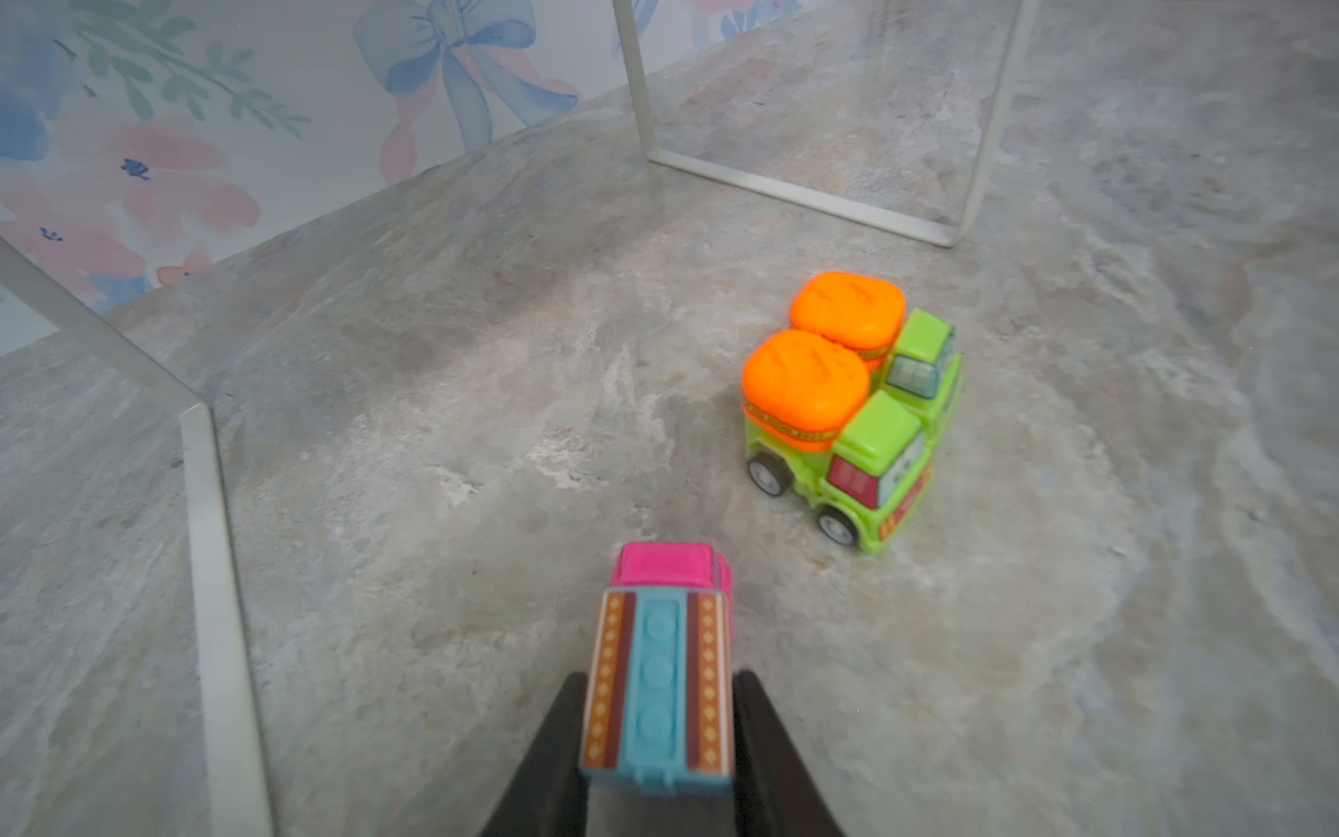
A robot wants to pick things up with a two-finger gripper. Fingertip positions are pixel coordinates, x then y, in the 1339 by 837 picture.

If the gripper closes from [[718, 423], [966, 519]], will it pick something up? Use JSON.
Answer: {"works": true}

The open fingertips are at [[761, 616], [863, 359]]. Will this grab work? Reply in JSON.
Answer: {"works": false, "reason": "blocked"}

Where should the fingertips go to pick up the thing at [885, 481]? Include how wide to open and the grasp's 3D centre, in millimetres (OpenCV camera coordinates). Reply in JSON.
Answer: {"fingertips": [[711, 403], [988, 536]], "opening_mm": 80, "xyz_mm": [47, 8, 131]}

